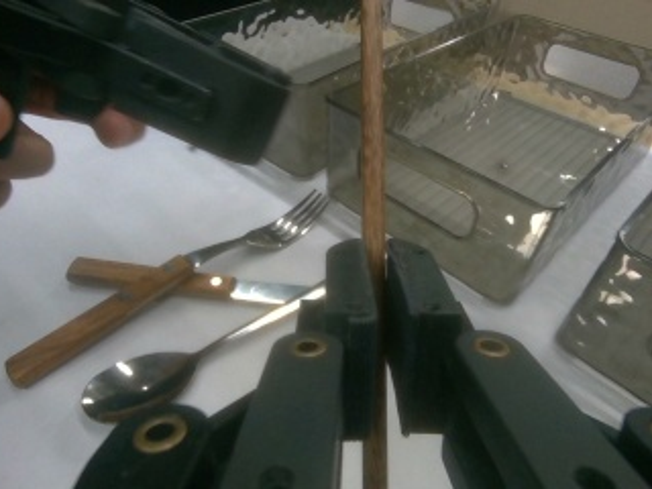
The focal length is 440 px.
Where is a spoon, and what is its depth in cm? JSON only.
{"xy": [145, 382], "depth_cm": 20.7}
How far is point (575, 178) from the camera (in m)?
0.35
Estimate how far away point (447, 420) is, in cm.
7.2
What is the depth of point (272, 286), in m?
0.26
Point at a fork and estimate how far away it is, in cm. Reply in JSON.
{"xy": [58, 347], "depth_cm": 21.5}
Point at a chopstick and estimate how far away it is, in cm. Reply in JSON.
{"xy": [369, 216], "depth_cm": 9.7}
